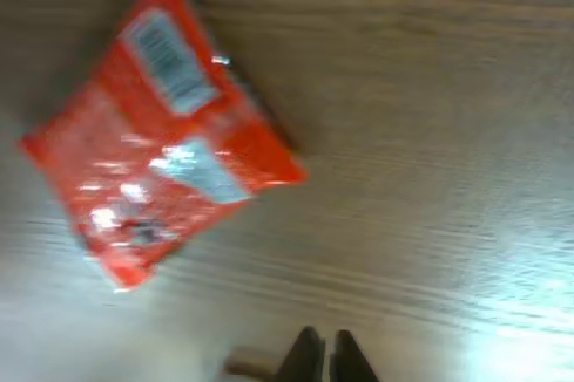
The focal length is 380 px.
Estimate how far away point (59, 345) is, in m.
0.340
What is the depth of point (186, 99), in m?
0.173
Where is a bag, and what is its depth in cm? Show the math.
Location: (163, 140)
Edges: (102, 61), (207, 226)
Size in the image = √((207 − 102)² + (226 − 61)²) = 196 px
True size ≈ 9.7 cm
Distance from the camera = focal length × true size / size in the image = 380 × 9.7 / 196 = 18.8 cm
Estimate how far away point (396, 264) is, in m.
0.227
